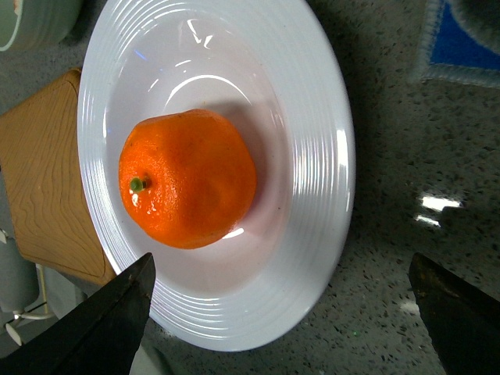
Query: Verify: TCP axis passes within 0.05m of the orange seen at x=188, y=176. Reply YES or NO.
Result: YES
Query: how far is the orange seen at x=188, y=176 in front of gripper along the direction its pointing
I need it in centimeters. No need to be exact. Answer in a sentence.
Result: The along-axis distance from the fingertips to the orange seen at x=188, y=176 works out to 5cm.
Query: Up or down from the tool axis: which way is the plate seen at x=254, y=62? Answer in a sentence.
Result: To aim directly at the plate seen at x=254, y=62, the end effector must shift, in its own frame, up.
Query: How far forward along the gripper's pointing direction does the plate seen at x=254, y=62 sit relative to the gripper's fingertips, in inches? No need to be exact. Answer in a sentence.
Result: Along where the gripper points, the separation between its tips and the plate seen at x=254, y=62 is 3in.
